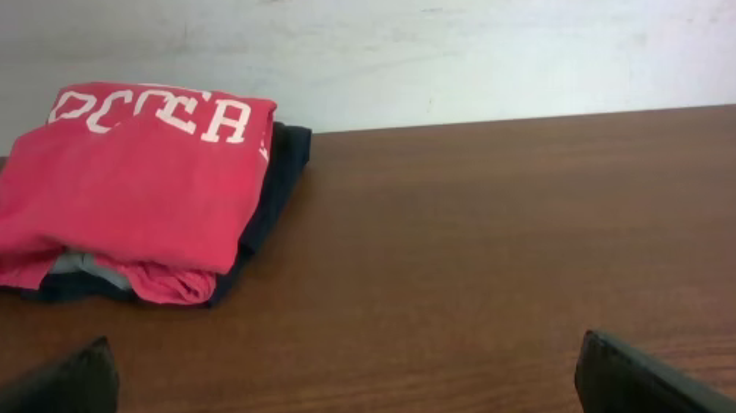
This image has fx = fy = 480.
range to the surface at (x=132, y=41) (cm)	54
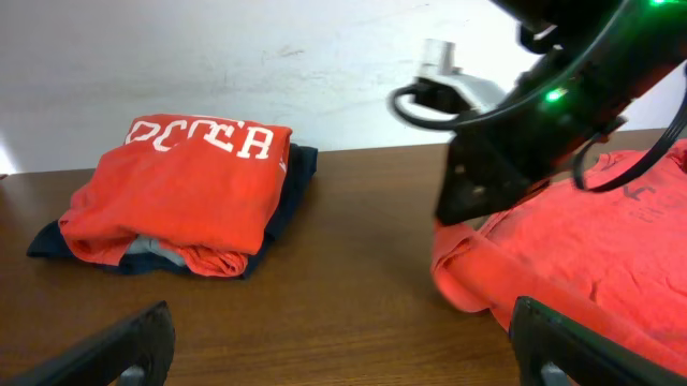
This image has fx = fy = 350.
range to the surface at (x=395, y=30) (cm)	54
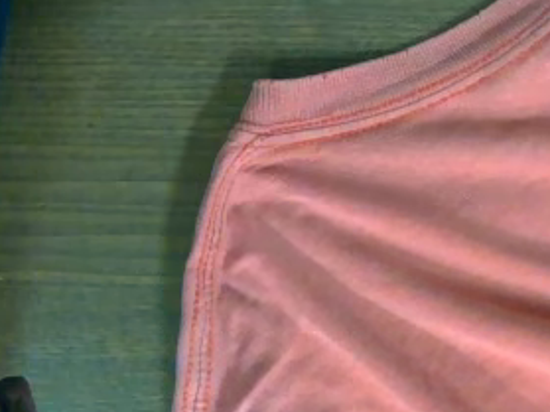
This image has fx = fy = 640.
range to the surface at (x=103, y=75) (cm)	22
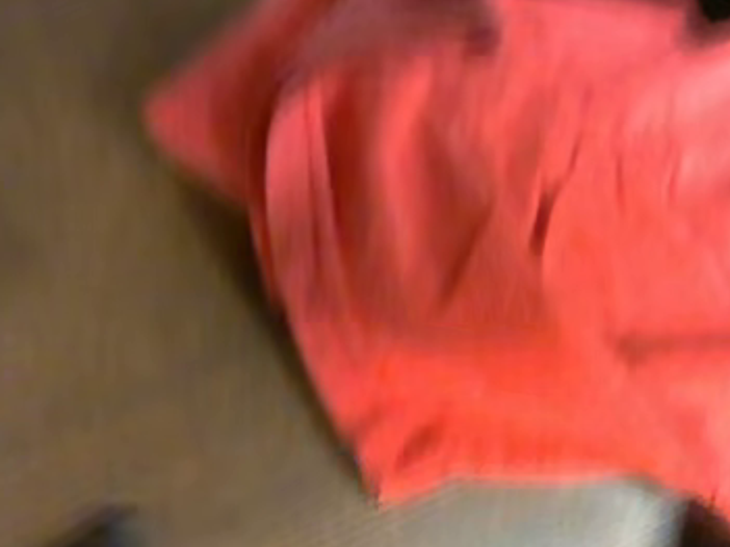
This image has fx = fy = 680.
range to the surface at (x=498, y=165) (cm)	24
